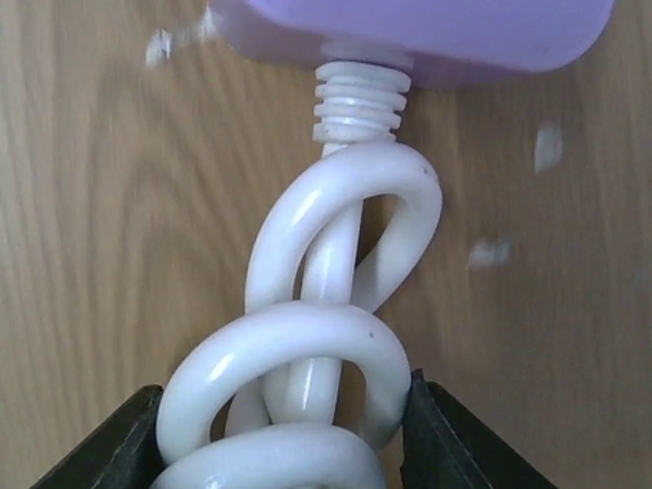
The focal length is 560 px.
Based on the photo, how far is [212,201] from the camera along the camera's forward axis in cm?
9.5

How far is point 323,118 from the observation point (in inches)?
3.20

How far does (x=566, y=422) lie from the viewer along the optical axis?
0.120 m

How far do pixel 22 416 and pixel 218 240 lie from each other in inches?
1.85

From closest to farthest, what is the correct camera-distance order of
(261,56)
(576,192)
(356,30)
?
(356,30), (261,56), (576,192)

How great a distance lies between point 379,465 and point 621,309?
0.211 feet

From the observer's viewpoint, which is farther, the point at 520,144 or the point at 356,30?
the point at 520,144

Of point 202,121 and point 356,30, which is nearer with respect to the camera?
point 356,30

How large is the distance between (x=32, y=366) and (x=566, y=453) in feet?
0.352

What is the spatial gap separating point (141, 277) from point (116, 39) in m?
0.039

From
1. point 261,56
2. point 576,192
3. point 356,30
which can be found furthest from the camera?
point 576,192

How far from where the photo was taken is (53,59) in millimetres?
84

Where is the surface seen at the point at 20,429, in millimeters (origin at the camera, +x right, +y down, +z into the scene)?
(-54, 33, 97)

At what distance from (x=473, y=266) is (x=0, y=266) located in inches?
3.29

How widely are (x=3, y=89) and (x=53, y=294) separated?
0.034m

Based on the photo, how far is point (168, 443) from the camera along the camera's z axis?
3.05 inches

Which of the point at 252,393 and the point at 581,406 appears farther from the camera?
the point at 581,406

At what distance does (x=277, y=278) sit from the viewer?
0.264ft

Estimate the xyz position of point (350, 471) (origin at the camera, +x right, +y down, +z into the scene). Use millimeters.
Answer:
(3, 31, 78)

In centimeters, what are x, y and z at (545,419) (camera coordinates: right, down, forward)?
(4.5, 3.6, 11.9)

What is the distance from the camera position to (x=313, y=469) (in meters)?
0.076

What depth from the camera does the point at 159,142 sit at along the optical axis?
9.1cm

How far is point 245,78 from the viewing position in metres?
0.091
